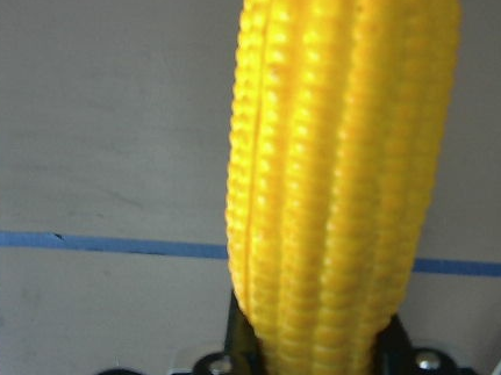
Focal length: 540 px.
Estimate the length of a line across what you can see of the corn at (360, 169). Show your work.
Actual size: about 4.6 cm
Edge pixels: (231, 155), (434, 178)
Size in pixels = sqrt((434 - 231)^2 + (178 - 155)^2) = 204 px
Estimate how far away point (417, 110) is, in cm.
10.8
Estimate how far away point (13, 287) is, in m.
0.352
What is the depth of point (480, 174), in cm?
32.5
